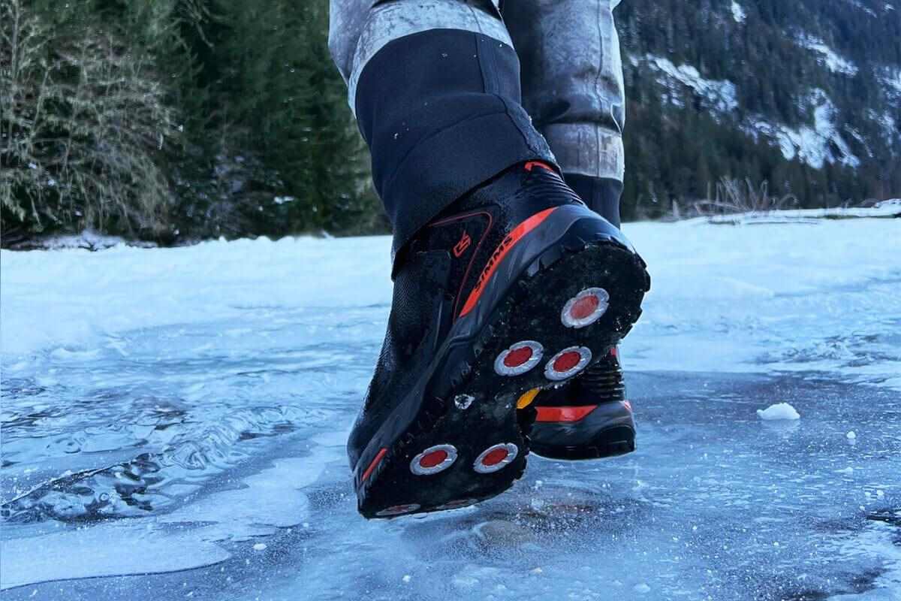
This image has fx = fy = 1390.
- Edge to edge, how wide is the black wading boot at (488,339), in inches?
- 5 in, roughly.
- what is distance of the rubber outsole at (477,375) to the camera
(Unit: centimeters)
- It's 90 cm away.
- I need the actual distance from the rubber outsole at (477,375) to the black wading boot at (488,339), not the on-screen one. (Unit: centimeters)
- About 3 cm apart.
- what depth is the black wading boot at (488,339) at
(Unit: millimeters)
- Roughly 892 mm.
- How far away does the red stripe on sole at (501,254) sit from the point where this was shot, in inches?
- Approximately 36 in.
